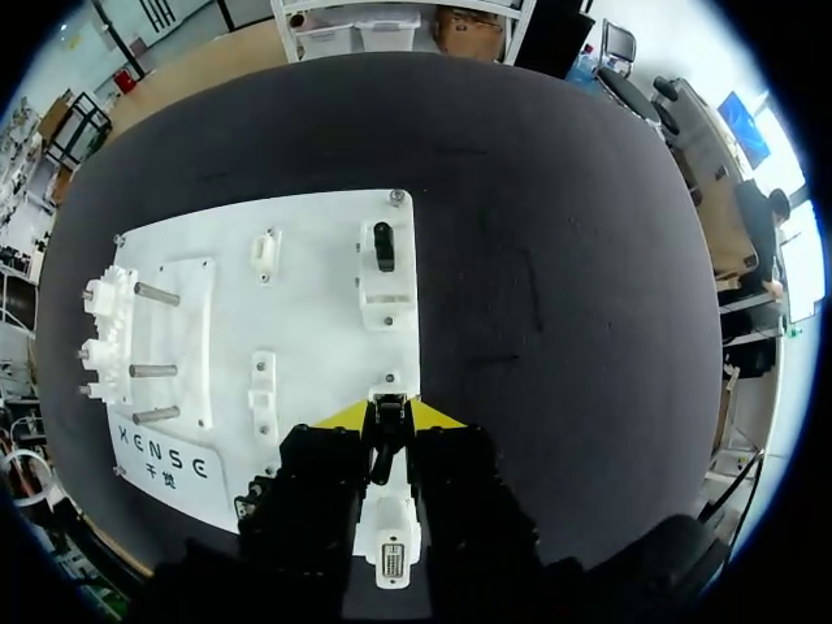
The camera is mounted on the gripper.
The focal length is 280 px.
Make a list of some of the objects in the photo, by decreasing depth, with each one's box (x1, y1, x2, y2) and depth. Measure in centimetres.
1. white assembly board: [108, 190, 420, 532], 15.8 cm
2. white plastic connector: [251, 229, 282, 283], 15.1 cm
3. white plastic connector: [248, 351, 280, 448], 14.5 cm

